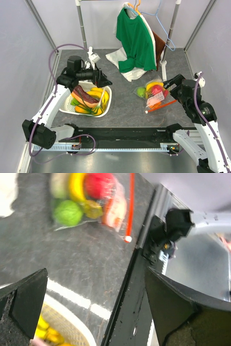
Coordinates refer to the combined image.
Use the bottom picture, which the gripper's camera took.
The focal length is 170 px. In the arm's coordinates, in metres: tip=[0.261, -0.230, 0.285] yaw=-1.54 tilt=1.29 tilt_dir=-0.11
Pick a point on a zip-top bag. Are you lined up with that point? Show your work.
Zip-top bag: pixel (121, 176)
Going straight down, the gripper lands at: (43, 299)
Gap right in the image ≈ 0.167 m
Gap up in the image ≈ 0.341 m
Image right, in the arm's axes = (cos(yaw), sin(yaw)) = (cos(-1.54), sin(-1.54)) = (0.031, -1.000)
Image up, in the arm's axes = (-sin(yaw), cos(yaw)) = (1.000, 0.031)
Move = gap right * image right + gap up * image up = 0.167 * (0.031, -1.000) + 0.341 * (1.000, 0.031) = (0.346, -0.156) m
Goal = tip + move = (0.261, -0.230) + (0.346, -0.156) = (0.607, -0.386) m
Length of the move = sqrt(0.346^2 + (-0.156)^2) = 0.380 m
Lined up (within 0.02 m)? 0.380 >= 0.02, so no
